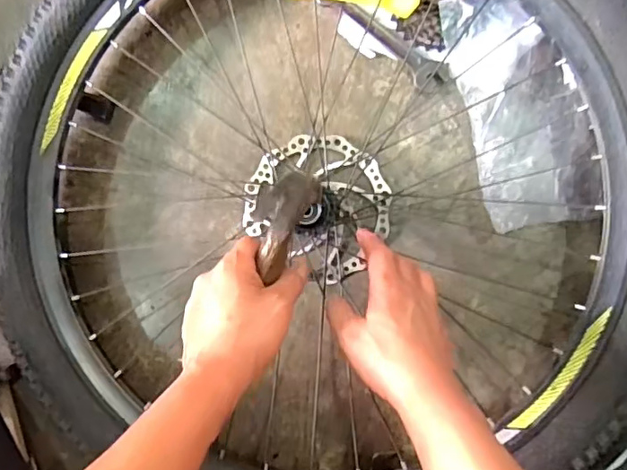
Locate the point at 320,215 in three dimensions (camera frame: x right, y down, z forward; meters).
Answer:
(0.006, -0.017, 0.501)

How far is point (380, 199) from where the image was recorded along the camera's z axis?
1.870ft

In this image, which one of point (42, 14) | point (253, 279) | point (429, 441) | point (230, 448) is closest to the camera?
point (429, 441)

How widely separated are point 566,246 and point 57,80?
52.7 cm

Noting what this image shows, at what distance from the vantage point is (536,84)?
1.818 feet

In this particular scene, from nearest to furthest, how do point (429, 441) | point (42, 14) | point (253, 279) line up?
point (429, 441) < point (253, 279) < point (42, 14)

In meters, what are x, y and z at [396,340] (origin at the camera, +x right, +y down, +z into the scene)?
(0.059, 0.074, 0.397)

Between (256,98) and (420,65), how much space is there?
17.1cm

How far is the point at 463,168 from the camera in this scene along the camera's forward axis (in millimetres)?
573

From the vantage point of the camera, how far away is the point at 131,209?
60.4cm

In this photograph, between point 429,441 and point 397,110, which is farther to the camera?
point 397,110

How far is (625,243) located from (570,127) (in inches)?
5.07

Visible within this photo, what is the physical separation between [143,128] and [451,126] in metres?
0.33

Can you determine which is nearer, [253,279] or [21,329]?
[253,279]

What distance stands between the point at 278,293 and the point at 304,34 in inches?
11.95

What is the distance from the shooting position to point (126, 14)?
53.4cm

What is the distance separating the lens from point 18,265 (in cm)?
53.9

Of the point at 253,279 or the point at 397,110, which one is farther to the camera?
the point at 397,110

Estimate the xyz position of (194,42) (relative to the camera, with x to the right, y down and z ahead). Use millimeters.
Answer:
(-130, -209, 598)

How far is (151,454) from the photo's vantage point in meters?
0.31

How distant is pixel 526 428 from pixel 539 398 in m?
0.03

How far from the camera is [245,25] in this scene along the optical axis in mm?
589

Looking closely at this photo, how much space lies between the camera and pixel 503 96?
0.54m
